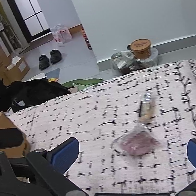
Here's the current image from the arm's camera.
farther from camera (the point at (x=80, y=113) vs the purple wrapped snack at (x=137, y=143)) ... The point at (x=80, y=113).
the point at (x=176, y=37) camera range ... 47.7 in.
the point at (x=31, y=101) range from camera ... 43.3 in.
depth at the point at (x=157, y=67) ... 14.9 in.
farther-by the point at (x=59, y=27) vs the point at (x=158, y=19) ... 42.5 in.
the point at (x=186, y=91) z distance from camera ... 11.0 in.
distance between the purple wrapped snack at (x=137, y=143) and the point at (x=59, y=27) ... 88.8 in.
